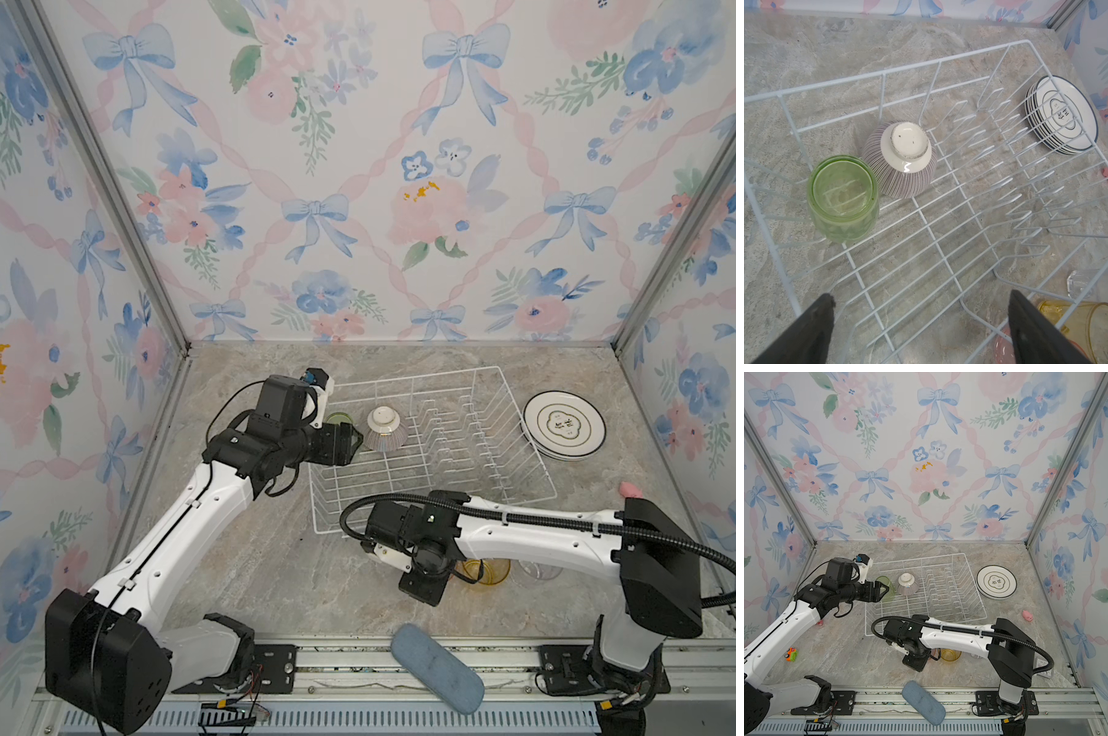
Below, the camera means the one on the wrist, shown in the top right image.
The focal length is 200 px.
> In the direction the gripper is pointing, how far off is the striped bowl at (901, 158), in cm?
18.0cm.
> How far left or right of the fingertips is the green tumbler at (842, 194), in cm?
Left by 6.7cm.
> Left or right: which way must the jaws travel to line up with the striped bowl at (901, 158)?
Left.
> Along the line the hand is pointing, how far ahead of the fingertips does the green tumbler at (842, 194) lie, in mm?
104mm.
